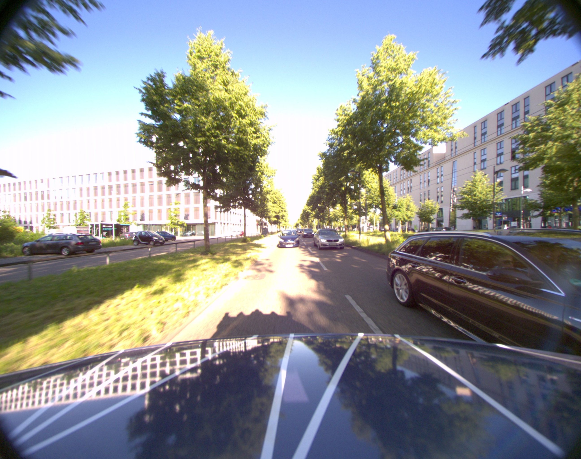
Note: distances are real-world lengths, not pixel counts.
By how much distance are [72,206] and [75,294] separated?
76999 mm

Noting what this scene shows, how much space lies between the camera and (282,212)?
52.5 meters

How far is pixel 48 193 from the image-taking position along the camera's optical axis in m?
60.1

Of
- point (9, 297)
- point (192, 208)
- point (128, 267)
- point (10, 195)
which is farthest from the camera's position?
point (10, 195)

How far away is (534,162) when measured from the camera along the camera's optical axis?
12.0 metres

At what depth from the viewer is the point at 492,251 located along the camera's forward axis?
3213 millimetres

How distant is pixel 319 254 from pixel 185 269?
25.2 ft

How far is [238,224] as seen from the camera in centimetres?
6489

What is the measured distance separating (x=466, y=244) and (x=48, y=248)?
21.7 meters

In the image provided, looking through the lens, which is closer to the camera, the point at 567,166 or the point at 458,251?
the point at 458,251

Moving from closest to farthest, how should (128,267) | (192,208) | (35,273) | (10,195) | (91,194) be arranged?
(128,267)
(35,273)
(192,208)
(91,194)
(10,195)

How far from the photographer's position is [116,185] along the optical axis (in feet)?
174

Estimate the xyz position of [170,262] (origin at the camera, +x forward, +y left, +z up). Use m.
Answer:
(9.72, 5.78, -1.45)

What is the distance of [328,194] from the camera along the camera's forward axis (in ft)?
69.9

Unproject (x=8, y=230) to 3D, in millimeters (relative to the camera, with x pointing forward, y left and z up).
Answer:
(19497, 27055, 148)

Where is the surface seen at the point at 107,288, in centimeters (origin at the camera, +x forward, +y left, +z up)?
(538, 485, -149)

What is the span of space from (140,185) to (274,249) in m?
51.5

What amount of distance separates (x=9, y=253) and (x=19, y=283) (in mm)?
10748

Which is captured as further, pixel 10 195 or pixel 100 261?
pixel 10 195

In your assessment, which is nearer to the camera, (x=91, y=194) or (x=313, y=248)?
(x=313, y=248)

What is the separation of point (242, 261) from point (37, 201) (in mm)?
90244

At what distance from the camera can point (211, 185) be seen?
42.3 ft

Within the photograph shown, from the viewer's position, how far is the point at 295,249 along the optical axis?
637 inches
